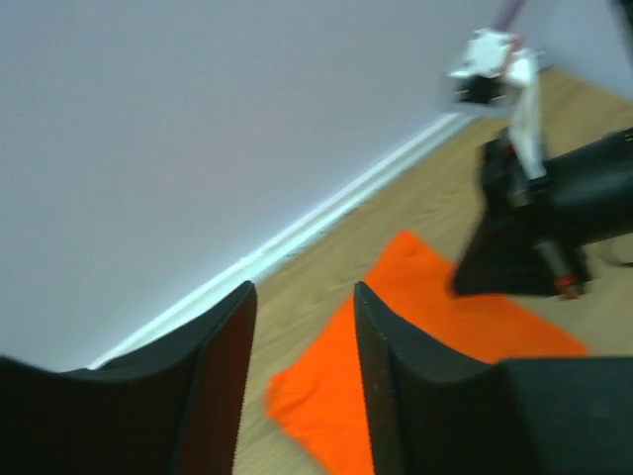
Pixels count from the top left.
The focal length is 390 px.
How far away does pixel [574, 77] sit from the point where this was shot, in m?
0.553 meters.
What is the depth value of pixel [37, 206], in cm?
29.6 centimeters.
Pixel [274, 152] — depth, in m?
0.406 meters.
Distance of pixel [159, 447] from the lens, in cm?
6.1 centimeters.
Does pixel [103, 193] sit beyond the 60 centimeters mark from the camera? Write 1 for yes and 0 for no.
0
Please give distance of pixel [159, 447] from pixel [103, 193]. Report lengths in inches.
12.3 inches.
